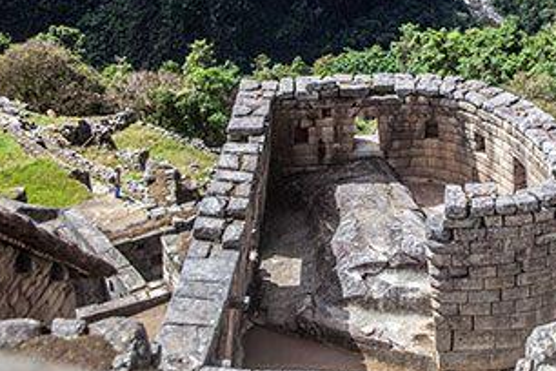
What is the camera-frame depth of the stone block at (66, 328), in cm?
581.6
